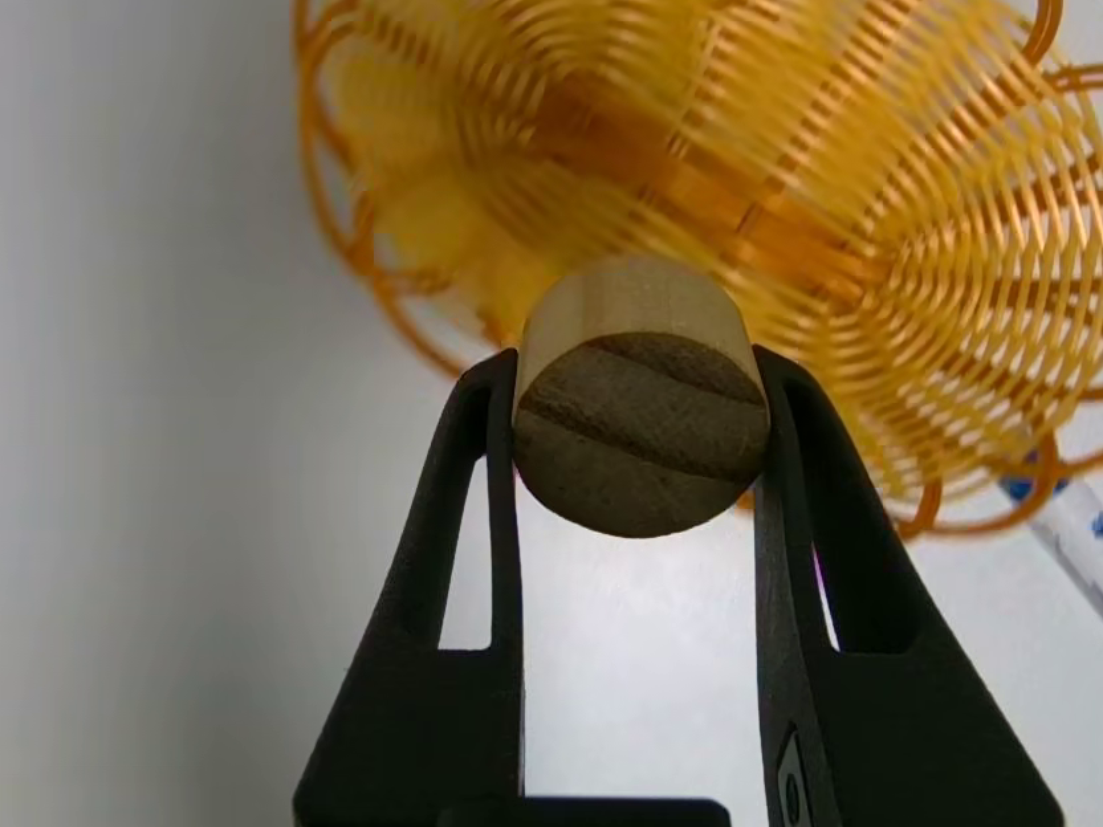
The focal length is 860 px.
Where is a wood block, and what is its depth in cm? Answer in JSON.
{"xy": [640, 432], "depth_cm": 10.0}
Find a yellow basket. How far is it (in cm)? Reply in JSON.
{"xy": [968, 269], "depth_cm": 18.1}
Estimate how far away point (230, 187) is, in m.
0.197
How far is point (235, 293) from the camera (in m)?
0.203
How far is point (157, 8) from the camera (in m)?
0.185
